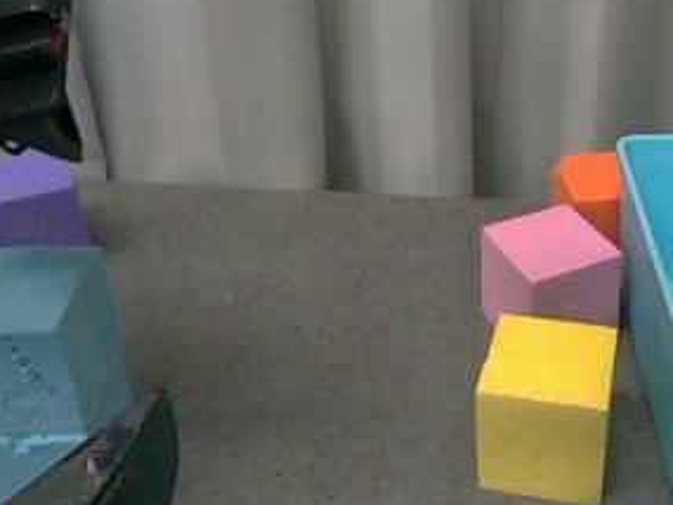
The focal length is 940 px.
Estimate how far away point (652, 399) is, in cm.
47.8
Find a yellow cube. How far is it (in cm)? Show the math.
Location: (546, 376)
Endpoints: (533, 496), (552, 322)
Size in pixels = √((552 - 533)² + (496 - 322)²) = 175 px
Physical size ≈ 8.2 cm
Depth = focal length × physical size / size in pixels = 940 × 8.2 / 175 = 44.0 cm
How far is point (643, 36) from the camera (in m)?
0.675
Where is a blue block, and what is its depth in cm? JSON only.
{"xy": [22, 336], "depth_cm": 37.1}
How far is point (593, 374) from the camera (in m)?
0.426
